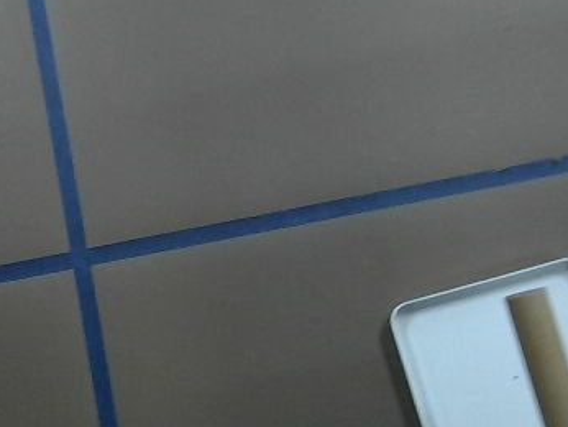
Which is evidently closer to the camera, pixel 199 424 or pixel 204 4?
pixel 199 424

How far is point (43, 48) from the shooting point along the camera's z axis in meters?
0.432

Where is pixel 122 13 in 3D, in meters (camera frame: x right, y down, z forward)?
(-0.092, -0.114, 0.435)

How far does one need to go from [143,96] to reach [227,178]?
67 mm

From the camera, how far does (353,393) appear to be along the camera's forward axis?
405 mm

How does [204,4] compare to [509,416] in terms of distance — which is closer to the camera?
[509,416]

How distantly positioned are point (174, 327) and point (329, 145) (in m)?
0.131

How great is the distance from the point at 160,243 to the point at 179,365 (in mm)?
67

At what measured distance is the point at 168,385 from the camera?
16.00 inches

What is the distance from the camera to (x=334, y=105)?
42.6 cm

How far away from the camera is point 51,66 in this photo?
43.1cm

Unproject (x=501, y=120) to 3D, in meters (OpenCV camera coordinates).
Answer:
(0.119, -0.051, 0.423)

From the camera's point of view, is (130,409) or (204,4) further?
(204,4)

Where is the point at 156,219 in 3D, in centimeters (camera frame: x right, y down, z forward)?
(-7.0, 0.3, 41.9)

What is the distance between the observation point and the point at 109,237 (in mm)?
418

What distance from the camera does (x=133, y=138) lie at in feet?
1.395

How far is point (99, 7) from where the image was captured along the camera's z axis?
1.429 feet

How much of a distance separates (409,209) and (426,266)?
32 mm

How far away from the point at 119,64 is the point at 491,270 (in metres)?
0.235

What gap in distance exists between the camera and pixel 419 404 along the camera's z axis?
0.400m

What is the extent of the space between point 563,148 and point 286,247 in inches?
6.29
